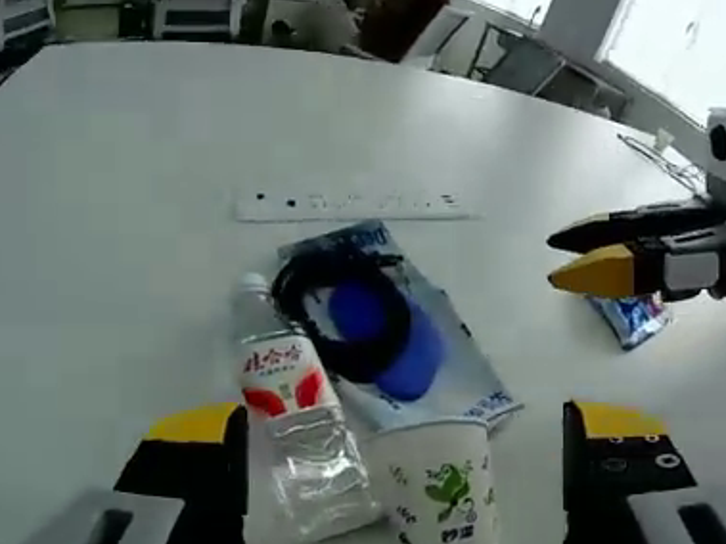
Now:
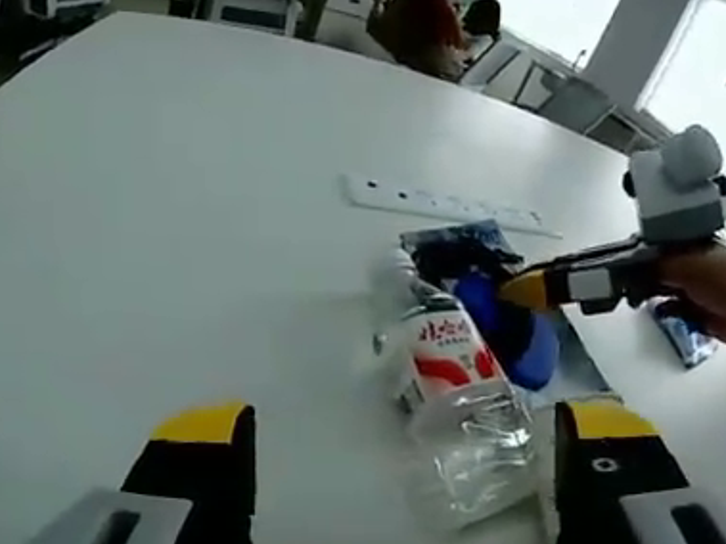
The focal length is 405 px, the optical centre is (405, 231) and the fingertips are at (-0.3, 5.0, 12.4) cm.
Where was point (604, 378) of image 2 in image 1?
[503, 379]
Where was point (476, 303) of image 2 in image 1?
[348, 313]
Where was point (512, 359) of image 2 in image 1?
[377, 371]
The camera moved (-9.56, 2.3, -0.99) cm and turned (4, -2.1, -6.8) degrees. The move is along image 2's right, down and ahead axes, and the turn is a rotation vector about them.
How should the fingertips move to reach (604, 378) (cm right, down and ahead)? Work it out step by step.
In image 1: (503, 379)
Lens distortion: too large to triangulate
Depth ≈ 29.5 cm
Right of the camera ≈ 16.7 cm
Down from the camera ≈ 12.3 cm
Offset = (right, down, depth) - fingertips = (16.7, 12.3, 29.5) - (-0.3, 5.0, 12.4) = (17.0, 7.3, 17.1) cm
Would closing now pinch that exact spot? no
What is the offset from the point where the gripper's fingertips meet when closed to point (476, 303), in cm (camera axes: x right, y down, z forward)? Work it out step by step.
In image 1: (348, 313)
Lens distortion: small
Corrected for the turn = (348, 313) rotated by (-4, 2.1, 6.8) degrees = (351, 336)
Shift in x = 351 - 476 = -125 px
Pixels from centre = 351 - 405 = -54 px
Depth = (focal length * move right - pixels from centre * move ahead) / shift = (405 * (-9.56) - (-54) * (-0.99)) / (-125) = (-3871.8 - 53.46) / (-125) = -3925.26 / (-125) = 31.4 cm
Right of the camera ≈ 5.6 cm
Down from the camera ≈ 5.7 cm
Offset = (right, down, depth) - fingertips = (5.6, 5.7, 31.4) - (-0.3, 5.0, 12.4) = (5.9, 0.7, 19.0) cm
Would closing now pinch that exact spot? no
